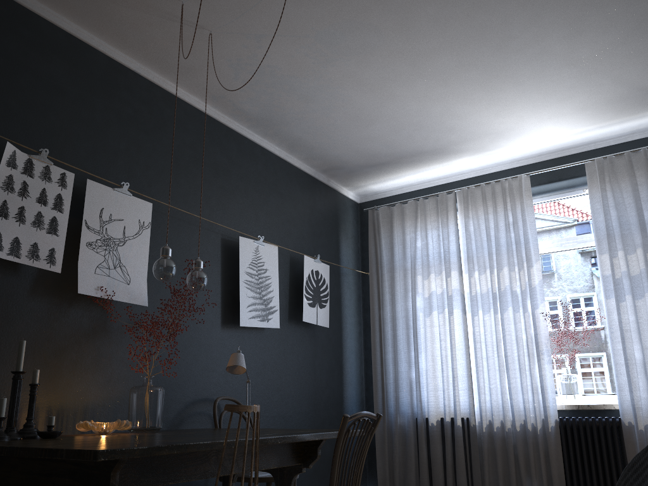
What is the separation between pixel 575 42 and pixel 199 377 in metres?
3.20

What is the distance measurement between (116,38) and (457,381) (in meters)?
3.68

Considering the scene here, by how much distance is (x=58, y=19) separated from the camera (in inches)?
125

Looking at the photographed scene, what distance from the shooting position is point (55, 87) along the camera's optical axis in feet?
10.2

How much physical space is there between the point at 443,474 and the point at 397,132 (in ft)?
9.49

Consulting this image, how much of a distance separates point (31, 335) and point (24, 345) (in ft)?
1.36

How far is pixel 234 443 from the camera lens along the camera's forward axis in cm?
209

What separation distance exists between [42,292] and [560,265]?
4104mm

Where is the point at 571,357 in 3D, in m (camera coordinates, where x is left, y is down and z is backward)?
(-1.98, 0.85, -4.48)

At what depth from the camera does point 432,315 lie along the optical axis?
5123 mm

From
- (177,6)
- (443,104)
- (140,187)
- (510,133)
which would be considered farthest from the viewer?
(510,133)

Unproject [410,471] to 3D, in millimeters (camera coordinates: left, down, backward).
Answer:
(-750, 1910, -4875)

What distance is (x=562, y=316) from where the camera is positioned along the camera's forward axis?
4.86 metres

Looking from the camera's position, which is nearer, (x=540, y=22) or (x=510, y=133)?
(x=540, y=22)

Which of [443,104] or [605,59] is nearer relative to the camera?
[605,59]

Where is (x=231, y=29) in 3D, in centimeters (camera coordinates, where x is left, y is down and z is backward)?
(54, -132, -332)

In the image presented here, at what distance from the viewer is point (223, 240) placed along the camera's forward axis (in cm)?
410

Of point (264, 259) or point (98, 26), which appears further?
point (264, 259)

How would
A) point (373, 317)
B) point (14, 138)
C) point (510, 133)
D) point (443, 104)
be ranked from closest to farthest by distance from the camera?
point (14, 138), point (443, 104), point (510, 133), point (373, 317)

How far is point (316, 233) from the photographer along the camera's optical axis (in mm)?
5204

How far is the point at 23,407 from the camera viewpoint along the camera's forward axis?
2698 millimetres

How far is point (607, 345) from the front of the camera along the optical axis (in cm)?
462

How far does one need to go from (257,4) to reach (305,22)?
304 millimetres
